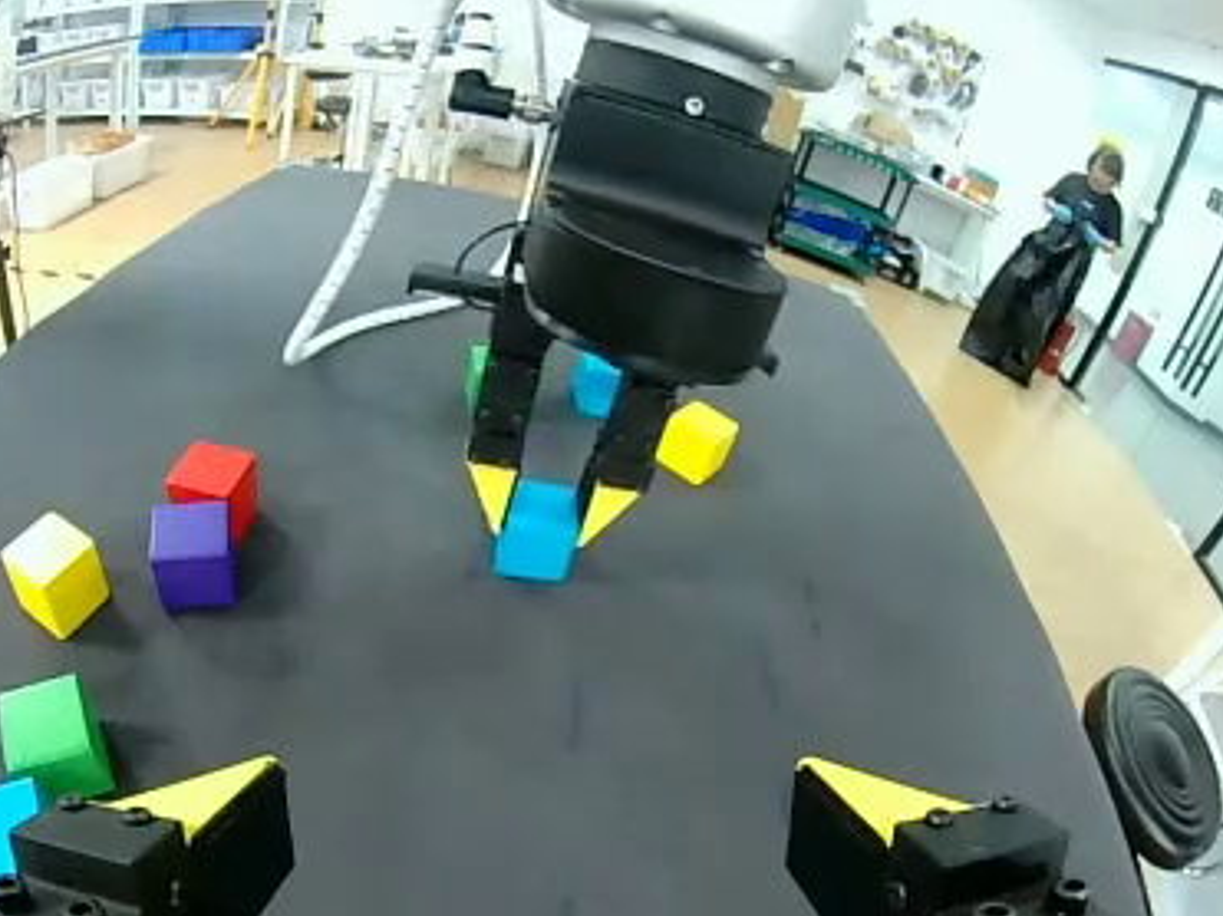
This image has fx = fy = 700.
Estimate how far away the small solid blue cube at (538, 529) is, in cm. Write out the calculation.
True size ~ 4.2 cm
Edges: (531, 581), (545, 483)
Size in pixels = sqrt((545 - 531)**2 + (581 - 483)**2) = 99 px
Distance from the camera = focal length * true size / size in pixels = 700 * 4.2 / 99 = 29.7 cm
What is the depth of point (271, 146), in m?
3.294
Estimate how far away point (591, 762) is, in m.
0.240
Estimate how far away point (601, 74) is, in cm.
16.7
